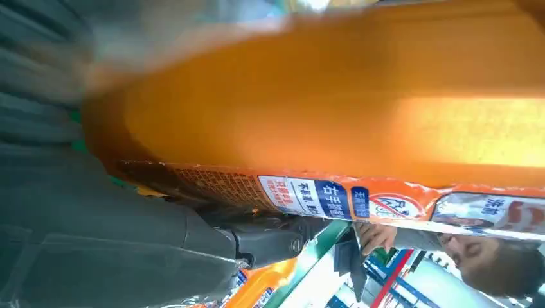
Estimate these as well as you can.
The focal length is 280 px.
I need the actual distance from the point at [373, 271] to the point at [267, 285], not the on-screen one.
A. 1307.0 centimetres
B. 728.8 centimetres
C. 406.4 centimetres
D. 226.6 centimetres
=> D
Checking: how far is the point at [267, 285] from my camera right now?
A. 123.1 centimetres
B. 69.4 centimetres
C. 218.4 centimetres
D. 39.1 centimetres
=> D
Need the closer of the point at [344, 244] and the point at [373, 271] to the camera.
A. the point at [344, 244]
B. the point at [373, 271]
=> A
